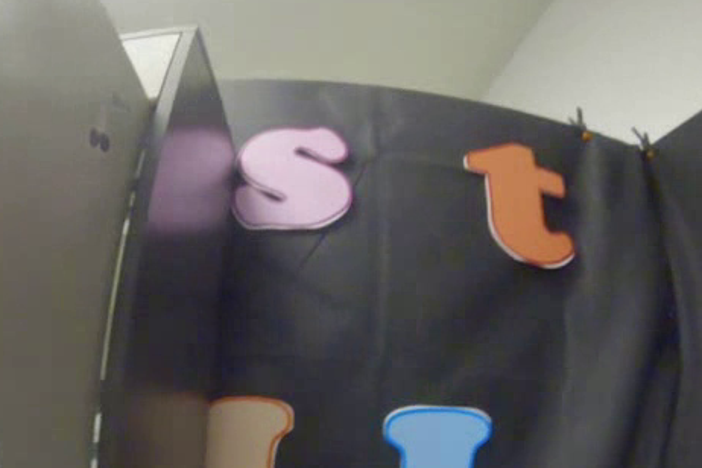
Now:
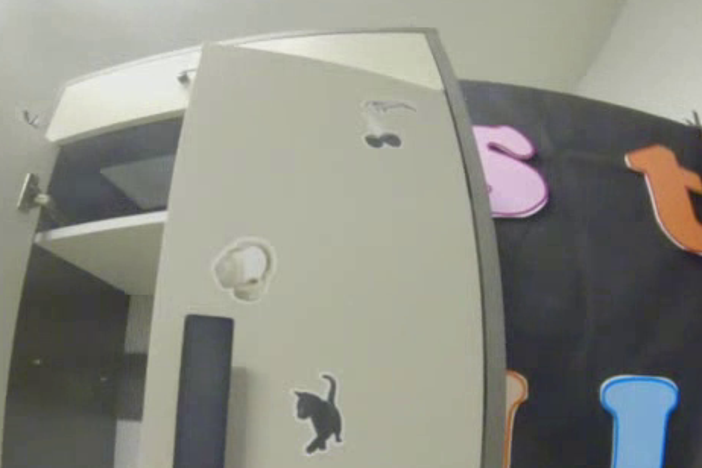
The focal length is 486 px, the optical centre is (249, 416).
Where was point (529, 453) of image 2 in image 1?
out of view
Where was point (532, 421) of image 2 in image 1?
[299, 454]
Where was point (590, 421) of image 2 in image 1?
[372, 455]
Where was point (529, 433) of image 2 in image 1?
[294, 467]
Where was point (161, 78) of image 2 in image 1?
out of view
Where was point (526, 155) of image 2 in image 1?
[337, 159]
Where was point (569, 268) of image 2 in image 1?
[361, 283]
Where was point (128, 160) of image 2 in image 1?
out of view
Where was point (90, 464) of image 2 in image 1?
out of view
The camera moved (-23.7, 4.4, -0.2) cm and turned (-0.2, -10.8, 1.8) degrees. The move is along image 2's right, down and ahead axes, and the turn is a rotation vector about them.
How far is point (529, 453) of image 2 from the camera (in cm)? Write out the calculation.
In image 1: out of view, so can't triangulate
Depth ≈ 65.5 cm
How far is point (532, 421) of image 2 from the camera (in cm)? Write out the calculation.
In image 1: (299, 454)
Lens distortion: too large to triangulate
Depth ≈ 65.3 cm
